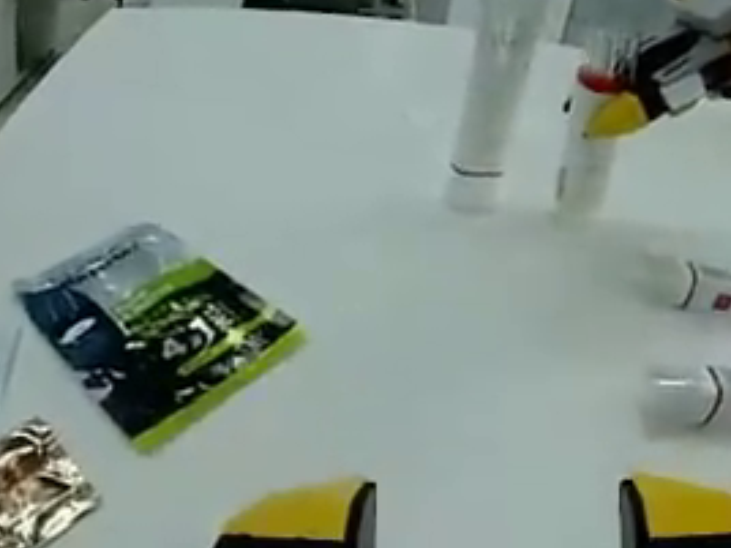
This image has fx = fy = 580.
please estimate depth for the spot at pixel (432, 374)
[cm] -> ~30.5cm
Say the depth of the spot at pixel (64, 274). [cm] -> ~32.5cm
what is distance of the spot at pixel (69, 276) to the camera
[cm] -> ~32.4cm
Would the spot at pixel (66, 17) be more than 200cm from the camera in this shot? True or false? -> True
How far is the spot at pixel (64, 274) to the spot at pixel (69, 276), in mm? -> ~5mm
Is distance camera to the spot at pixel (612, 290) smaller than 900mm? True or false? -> True
